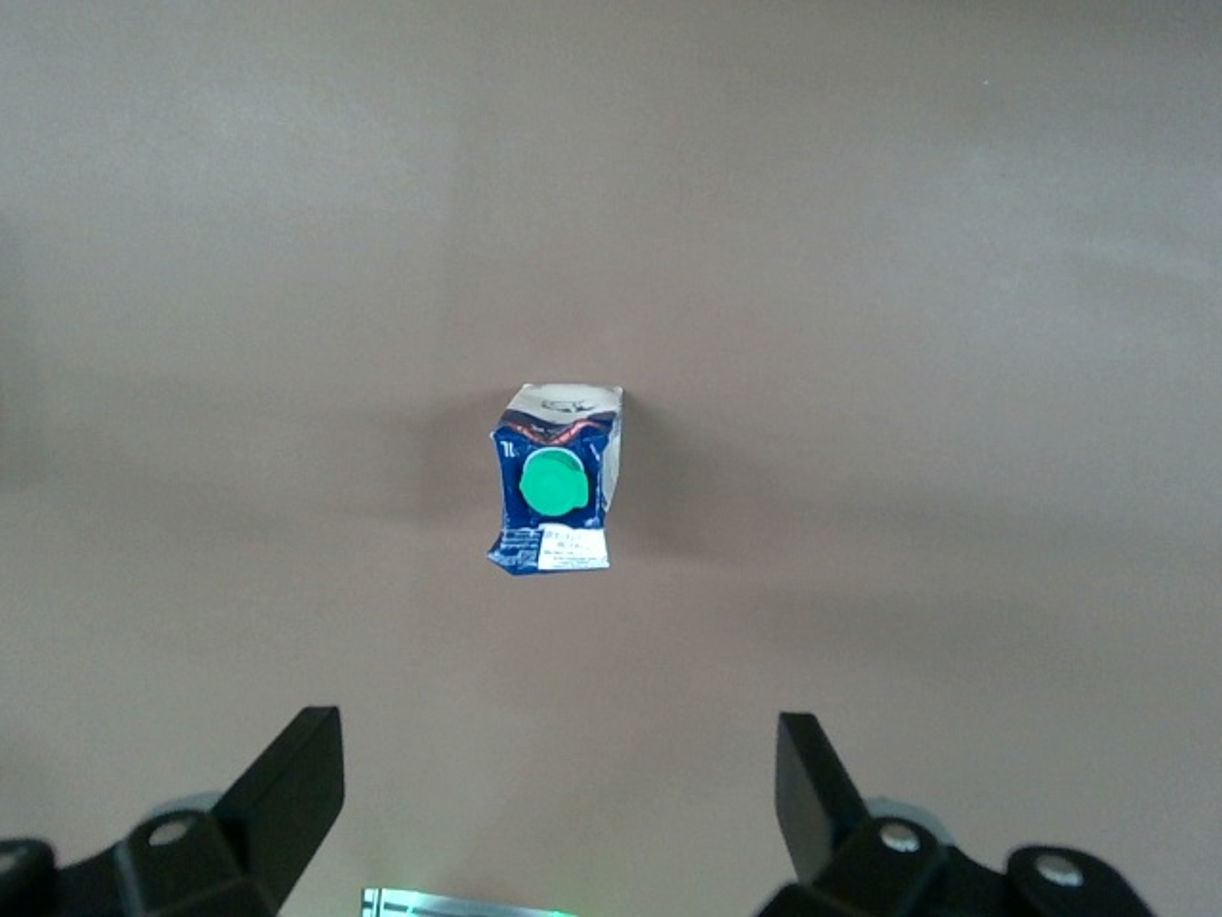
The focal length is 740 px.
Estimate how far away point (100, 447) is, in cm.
56.6
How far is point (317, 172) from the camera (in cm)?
51.8
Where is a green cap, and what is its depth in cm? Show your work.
Position in the image: (554, 486)
Edges: (545, 450), (561, 515)
Span in pixels = sqrt((561 - 545)^2 + (515 - 450)^2) = 67 px
Physical span: about 3.3 cm
Depth = focal length * physical span / span in pixels = 740 * 3.3 / 67 = 36.4 cm
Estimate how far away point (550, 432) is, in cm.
39.5
